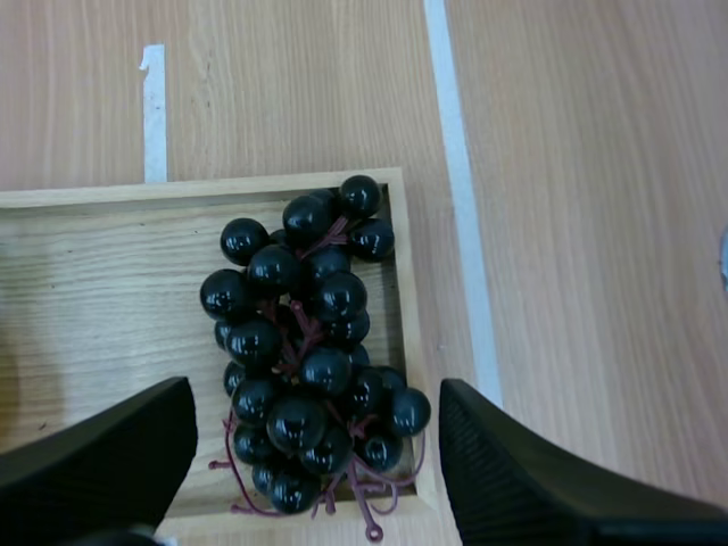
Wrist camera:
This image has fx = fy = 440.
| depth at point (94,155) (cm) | 23.6 |
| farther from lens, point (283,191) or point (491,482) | point (283,191) |
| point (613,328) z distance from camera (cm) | 22.9 |
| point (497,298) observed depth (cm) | 23.0 |
